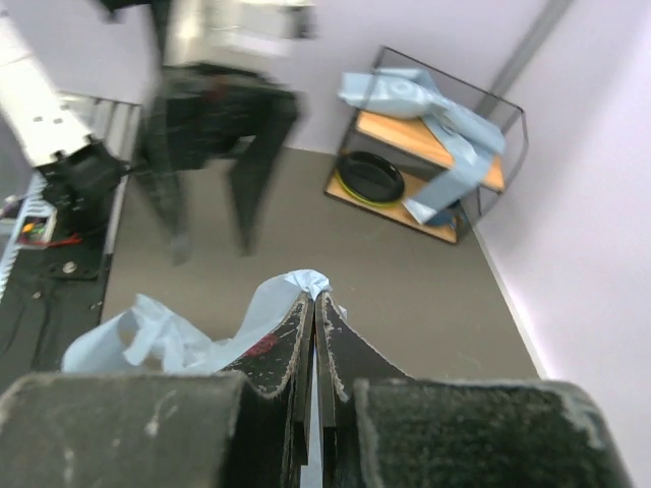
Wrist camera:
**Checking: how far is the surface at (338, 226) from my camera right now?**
76.4 cm

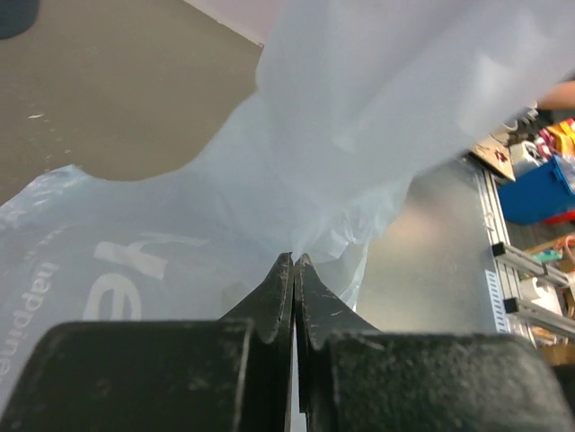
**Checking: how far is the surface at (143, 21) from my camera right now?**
50.9 cm

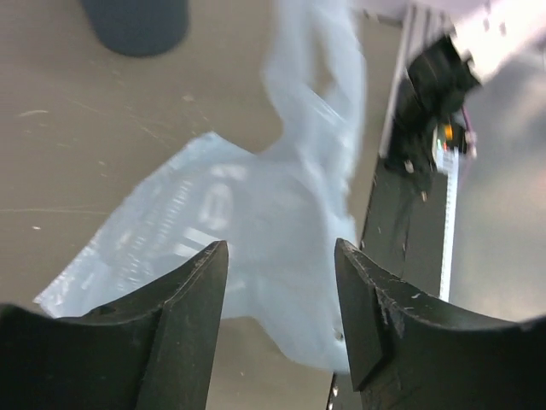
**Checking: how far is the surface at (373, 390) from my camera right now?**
8.9 cm

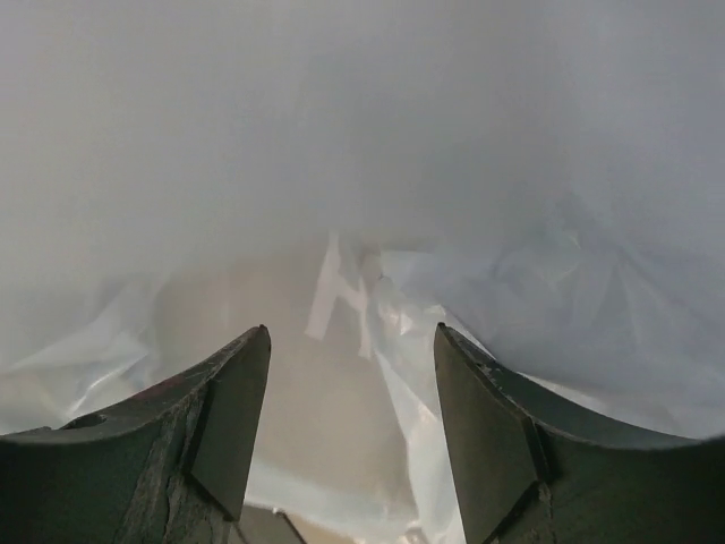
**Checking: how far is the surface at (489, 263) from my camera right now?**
19.9 cm

